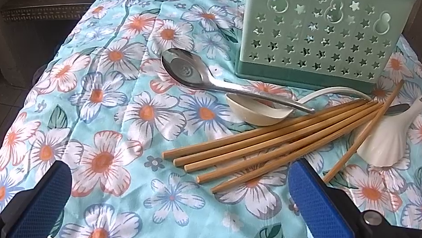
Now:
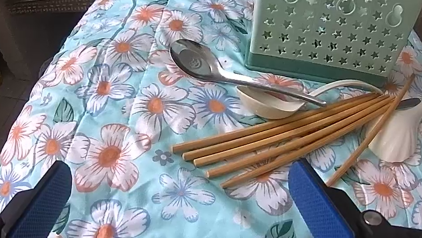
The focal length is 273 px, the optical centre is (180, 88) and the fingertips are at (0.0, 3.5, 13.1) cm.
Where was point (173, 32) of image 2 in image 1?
[165, 41]
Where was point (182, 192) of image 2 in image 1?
[173, 196]
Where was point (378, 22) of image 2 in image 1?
[366, 30]
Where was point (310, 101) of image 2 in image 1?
[299, 108]
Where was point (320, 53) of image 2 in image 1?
[308, 61]
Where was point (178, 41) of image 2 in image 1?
[169, 49]
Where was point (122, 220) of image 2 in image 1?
[115, 224]
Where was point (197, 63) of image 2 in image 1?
[188, 71]
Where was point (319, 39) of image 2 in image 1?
[308, 47]
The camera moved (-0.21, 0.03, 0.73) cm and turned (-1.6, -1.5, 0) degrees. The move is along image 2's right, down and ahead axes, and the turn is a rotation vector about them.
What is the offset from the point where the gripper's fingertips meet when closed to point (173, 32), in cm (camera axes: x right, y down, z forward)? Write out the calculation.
In image 1: (165, 41)
Lens distortion: small
Without the rotation = (165, 41) rotated by (1.6, 1.5, 0) degrees = (172, 33)
Shift in x = 172 − 173 = -1 px, too small to triangulate
Estimated depth ≈ 33.4 cm
Right of the camera = (x − centre x) × depth ÷ focal length = (173 − 180) × 33.4 ÷ 273 = -0.9 cm
Down from the camera = (y − centre y) × depth ÷ focal length = (32 − 88) × 33.4 ÷ 273 = -6.9 cm
Offset = (right, down, depth) − fingertips = (-0.9, -6.9, 33.4) − (0.0, 3.5, 13.1) = (-0.9, -10.4, 20.3) cm
Would the fingertips close on that exact spot? no
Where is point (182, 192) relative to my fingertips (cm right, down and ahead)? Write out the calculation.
In image 1: (173, 196)
Lens distortion: small
Without the rotation = (173, 196) rotated by (1.6, 1.5, 0) degrees = (180, 187)
Shift in y = 187 − 192 = -5 px, too small to triangulate
Estimated depth ≈ 20.7 cm
Right of the camera ≈ 0.1 cm
Down from the camera ≈ 8.3 cm
Offset = (right, down, depth) − fingertips = (0.1, 8.3, 20.7) − (0.0, 3.5, 13.1) = (0.1, 4.8, 7.6) cm
Would the fingertips close on that exact spot? no
